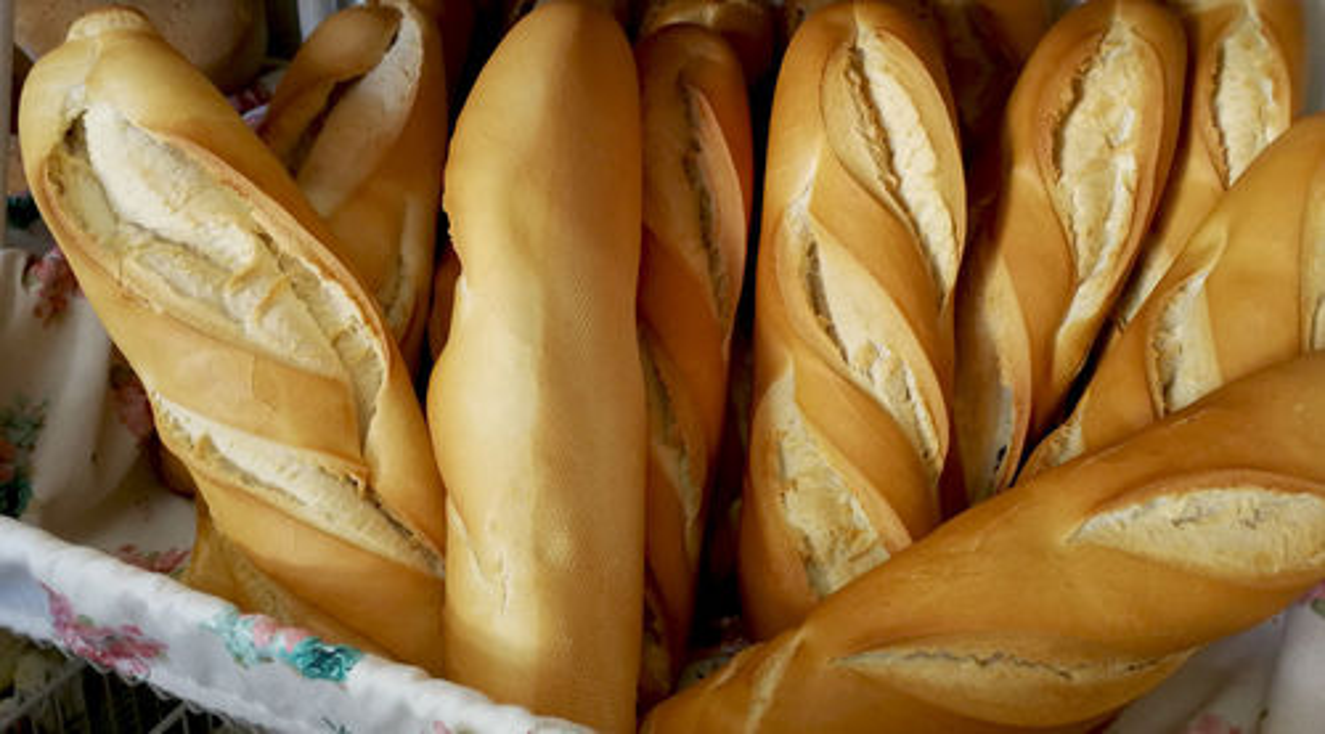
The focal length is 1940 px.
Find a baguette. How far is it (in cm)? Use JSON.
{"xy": [685, 308], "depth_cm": 72.3}
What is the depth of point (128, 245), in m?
0.669
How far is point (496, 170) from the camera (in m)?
0.674
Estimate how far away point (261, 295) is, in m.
0.669
